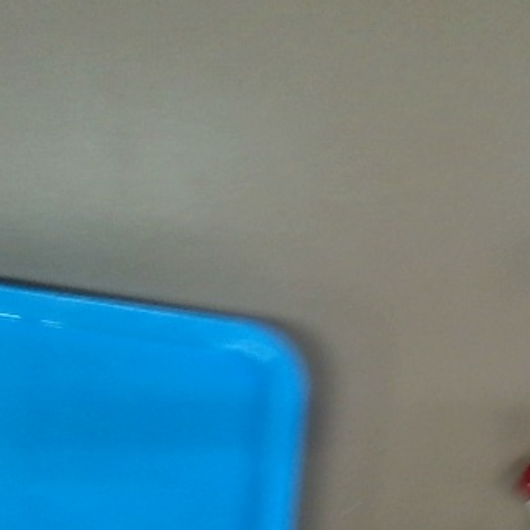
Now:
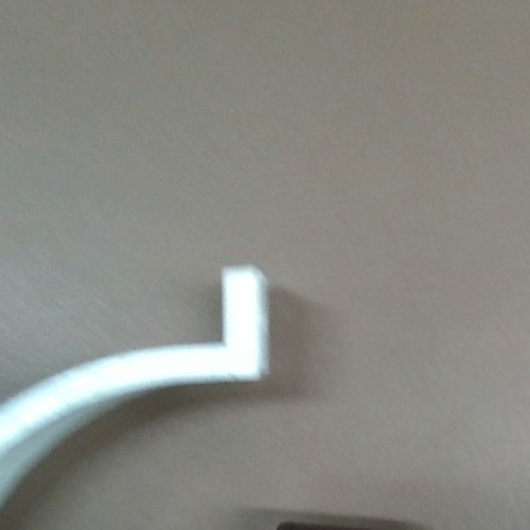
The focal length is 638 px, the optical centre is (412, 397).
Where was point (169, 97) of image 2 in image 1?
out of view
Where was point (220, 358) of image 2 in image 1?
out of view
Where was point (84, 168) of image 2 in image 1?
out of view
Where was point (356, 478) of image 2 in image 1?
out of view
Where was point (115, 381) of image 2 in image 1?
out of view
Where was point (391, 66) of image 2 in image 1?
out of view
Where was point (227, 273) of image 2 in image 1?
out of view
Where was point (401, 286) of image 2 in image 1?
out of view
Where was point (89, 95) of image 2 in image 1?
out of view
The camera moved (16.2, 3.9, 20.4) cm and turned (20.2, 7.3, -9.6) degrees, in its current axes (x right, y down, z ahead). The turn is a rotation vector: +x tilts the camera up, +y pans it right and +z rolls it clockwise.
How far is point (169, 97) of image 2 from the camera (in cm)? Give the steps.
In image 1: out of view, so can't triangulate
Estimated depth ~ 17.1 cm
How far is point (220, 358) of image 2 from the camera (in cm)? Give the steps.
In image 1: out of view, so can't triangulate
Estimated depth ~ 14.4 cm
